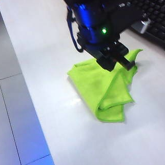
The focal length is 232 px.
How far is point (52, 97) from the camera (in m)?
0.537
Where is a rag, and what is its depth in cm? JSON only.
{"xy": [105, 89], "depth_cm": 51.5}
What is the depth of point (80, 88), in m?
0.530
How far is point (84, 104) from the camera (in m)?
0.526
